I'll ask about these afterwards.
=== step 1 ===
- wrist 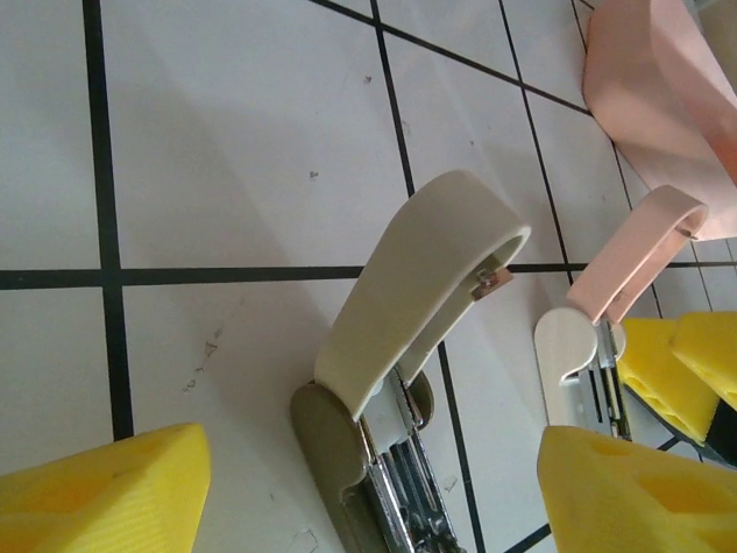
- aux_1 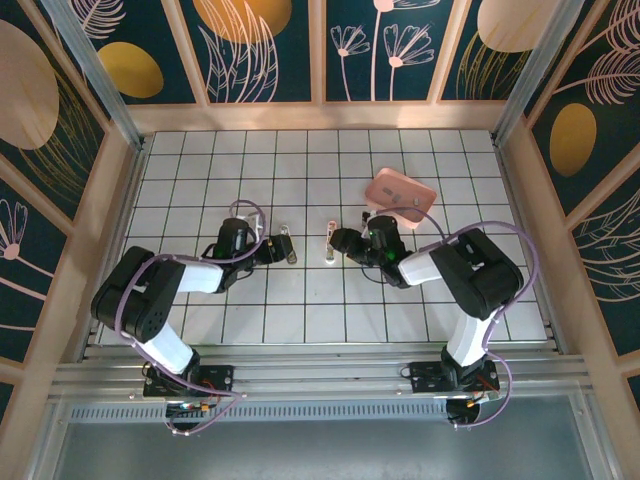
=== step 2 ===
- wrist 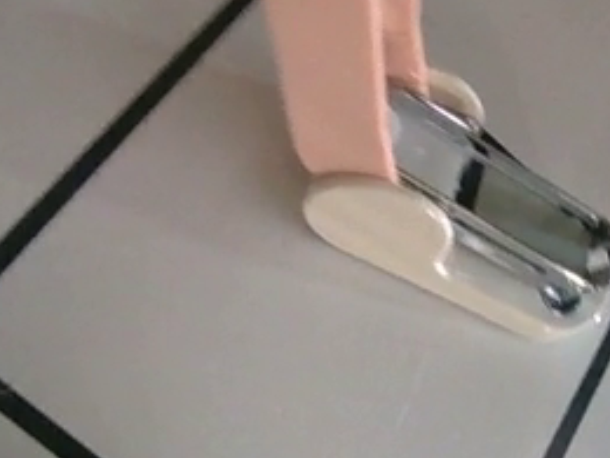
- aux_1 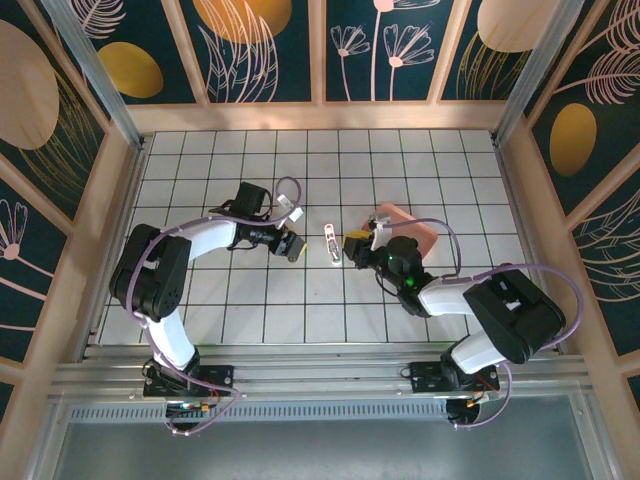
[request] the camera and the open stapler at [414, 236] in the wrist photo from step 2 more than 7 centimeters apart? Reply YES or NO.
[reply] YES
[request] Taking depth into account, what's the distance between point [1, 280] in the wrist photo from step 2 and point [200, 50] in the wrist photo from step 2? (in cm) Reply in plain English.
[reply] I'd say 6 centimeters.
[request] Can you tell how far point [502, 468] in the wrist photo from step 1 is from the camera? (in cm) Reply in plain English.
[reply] Looks like 16 centimeters.
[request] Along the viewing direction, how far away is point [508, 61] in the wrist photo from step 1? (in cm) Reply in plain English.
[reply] About 24 centimeters.
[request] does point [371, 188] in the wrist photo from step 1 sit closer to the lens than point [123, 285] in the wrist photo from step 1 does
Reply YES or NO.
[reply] NO
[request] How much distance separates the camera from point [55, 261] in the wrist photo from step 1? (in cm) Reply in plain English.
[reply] 10 centimeters.
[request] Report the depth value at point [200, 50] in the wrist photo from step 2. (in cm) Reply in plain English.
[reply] It's about 17 centimeters away.
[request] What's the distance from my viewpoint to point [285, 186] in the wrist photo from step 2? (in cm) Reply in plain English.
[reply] I'd say 17 centimeters.
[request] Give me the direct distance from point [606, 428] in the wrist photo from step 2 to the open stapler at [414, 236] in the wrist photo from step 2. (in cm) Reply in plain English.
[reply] ~6 centimeters
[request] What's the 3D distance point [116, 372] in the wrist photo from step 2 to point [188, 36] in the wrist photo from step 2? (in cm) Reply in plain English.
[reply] I'd say 6 centimeters.
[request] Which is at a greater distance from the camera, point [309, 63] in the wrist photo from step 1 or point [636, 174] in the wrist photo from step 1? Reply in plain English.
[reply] Point [636, 174] in the wrist photo from step 1 sits farther back.
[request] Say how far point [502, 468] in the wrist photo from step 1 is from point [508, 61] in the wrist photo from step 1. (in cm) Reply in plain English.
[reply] My estimate is 20 centimeters.
